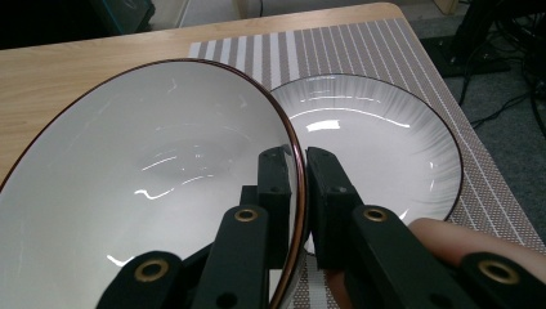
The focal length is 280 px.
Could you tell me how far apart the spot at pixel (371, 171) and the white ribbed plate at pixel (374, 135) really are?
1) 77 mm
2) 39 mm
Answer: 2) 39 mm
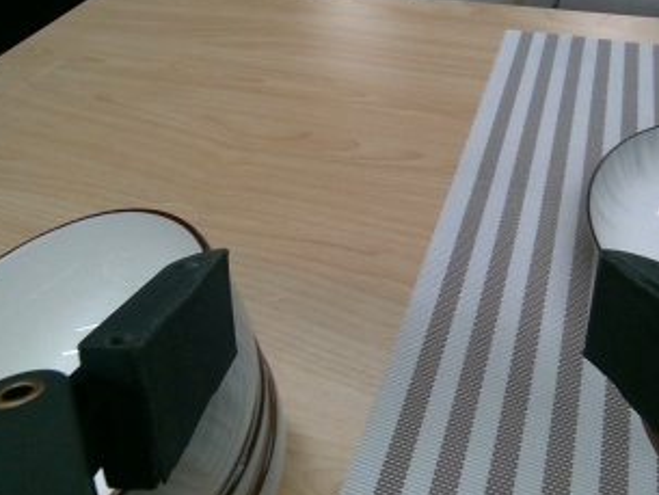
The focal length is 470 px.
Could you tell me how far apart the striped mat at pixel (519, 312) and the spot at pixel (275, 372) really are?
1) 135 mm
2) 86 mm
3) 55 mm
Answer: 1) 135 mm
